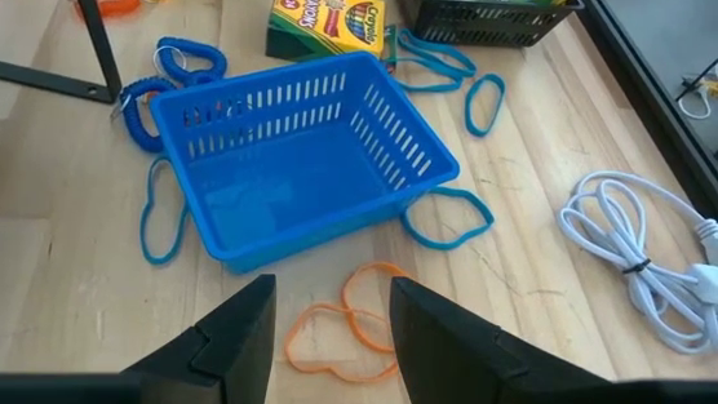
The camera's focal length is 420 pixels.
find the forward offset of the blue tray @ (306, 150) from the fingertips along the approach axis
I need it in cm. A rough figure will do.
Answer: roughly 21 centimetres
